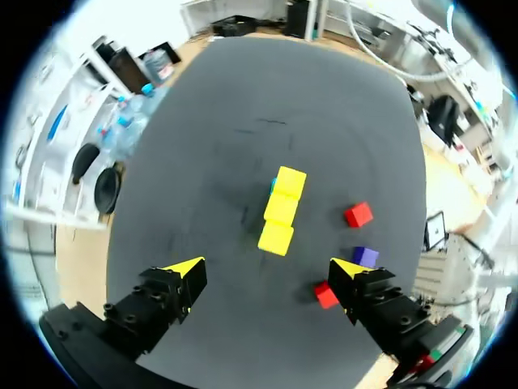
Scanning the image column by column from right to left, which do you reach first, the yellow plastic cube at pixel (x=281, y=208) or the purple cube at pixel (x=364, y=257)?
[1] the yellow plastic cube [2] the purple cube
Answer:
2
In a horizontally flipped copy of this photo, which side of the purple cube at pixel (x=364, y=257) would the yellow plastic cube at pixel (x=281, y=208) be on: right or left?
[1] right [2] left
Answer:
1
